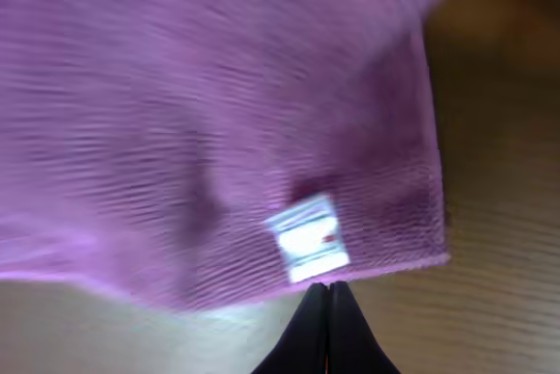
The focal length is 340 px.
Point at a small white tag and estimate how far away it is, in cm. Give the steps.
Pixel: (303, 226)
Opposite edges: (295, 205), (322, 273)
Span in pixels = sqrt((322 - 295)^2 + (273 - 205)^2) = 73 px
Actual span ≈ 2.7 cm
Depth = focal length * actual span / span in pixels = 340 * 2.7 / 73 = 12.6 cm
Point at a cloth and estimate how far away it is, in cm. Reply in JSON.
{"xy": [195, 110], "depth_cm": 11.1}
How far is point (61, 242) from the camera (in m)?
0.122
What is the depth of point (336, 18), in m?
0.101
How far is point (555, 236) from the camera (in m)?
0.124
